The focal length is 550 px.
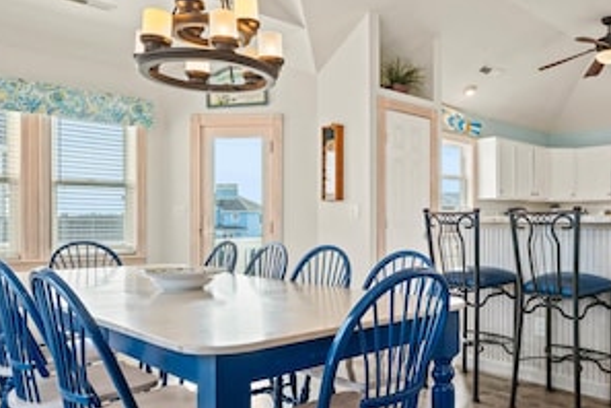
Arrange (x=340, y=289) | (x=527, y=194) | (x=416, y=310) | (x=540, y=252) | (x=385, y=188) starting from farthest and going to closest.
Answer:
1. (x=527, y=194)
2. (x=385, y=188)
3. (x=540, y=252)
4. (x=340, y=289)
5. (x=416, y=310)

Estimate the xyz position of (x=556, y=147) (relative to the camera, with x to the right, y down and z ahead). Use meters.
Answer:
(3.84, -0.87, 7.90)

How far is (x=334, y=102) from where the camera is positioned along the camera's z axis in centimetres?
523

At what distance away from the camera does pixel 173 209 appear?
20.0 feet

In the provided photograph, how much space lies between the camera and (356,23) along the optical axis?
16.4 ft

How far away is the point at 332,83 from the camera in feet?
17.3

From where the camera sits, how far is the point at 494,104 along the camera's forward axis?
22.7ft

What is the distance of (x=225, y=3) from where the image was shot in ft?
9.32

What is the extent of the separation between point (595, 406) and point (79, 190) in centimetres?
483

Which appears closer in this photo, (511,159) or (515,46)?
(515,46)

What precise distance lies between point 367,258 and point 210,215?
179 centimetres

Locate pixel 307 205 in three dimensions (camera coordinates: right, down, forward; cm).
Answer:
(7, 2, 563)

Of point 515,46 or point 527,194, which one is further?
point 527,194

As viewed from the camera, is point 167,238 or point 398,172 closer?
point 398,172

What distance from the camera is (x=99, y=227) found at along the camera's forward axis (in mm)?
5810

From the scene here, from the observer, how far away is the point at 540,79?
6.58 m

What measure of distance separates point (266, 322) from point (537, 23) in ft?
16.5

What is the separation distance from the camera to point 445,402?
1955 mm

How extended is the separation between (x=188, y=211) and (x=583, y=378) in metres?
4.12

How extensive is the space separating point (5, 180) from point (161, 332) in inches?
170

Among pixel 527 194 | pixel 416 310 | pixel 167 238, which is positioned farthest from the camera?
pixel 527 194

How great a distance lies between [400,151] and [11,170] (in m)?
3.40

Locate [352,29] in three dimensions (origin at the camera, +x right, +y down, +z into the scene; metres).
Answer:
(0.47, -1.56, 5.05)
